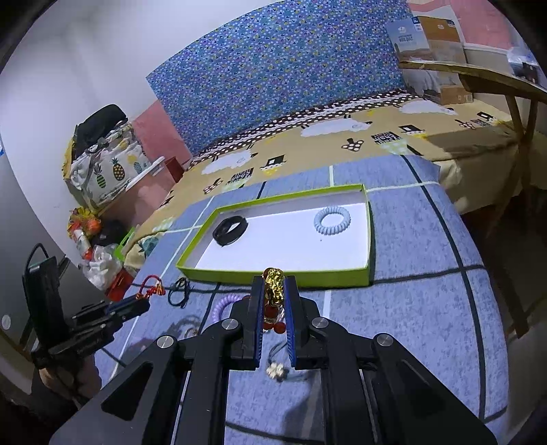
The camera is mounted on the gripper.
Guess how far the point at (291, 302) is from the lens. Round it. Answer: About 9 cm from the camera.
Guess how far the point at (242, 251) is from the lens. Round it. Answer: About 32 cm from the camera.
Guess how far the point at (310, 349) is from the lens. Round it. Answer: About 6 cm from the camera.
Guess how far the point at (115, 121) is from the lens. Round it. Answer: About 87 cm from the camera.
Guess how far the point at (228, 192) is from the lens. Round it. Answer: About 53 cm from the camera.
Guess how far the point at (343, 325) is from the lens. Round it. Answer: About 18 cm from the camera.
